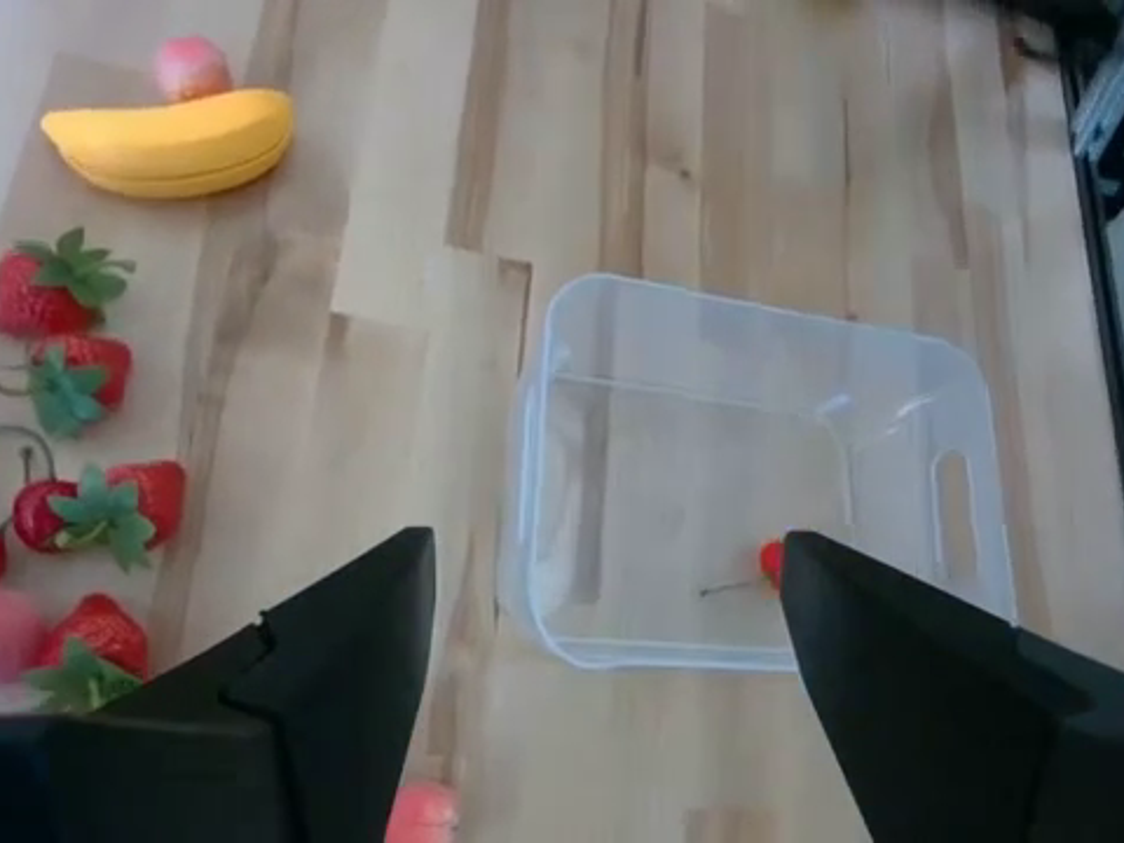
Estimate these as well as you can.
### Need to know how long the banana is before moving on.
9 cm.

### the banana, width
4 cm.

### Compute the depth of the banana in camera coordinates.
30 cm.

